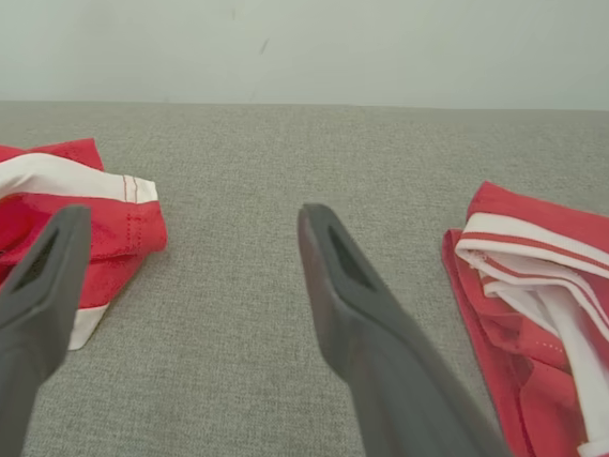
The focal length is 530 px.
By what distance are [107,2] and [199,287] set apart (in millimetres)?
409

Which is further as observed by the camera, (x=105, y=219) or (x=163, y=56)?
(x=163, y=56)

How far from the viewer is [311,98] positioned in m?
0.580

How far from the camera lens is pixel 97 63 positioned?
0.552 m

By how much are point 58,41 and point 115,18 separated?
2.99 inches

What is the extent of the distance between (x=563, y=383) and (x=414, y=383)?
0.149m

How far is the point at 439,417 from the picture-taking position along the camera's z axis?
0.071 metres

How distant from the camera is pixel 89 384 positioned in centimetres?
20.3

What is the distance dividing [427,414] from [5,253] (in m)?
0.205

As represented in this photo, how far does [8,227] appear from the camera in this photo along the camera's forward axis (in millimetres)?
210

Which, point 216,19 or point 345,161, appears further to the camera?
point 216,19

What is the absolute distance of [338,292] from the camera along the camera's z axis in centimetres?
8.7

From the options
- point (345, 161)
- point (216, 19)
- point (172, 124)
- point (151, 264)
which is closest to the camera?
point (151, 264)

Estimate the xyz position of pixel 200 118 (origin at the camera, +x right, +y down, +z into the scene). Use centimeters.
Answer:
(-7.9, -8.4, 39.0)

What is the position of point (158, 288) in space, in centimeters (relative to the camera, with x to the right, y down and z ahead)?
(-6.7, 2.8, 24.0)

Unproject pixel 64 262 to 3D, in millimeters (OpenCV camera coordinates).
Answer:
(-40, 6, 85)

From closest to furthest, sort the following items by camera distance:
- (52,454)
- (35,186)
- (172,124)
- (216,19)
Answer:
(52,454), (35,186), (172,124), (216,19)

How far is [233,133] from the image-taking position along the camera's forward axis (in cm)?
36.8

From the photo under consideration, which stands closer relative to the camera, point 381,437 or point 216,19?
point 381,437

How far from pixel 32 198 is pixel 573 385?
218mm

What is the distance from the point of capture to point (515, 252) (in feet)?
0.759

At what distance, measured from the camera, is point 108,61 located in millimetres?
551

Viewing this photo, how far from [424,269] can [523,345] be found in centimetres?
6.5
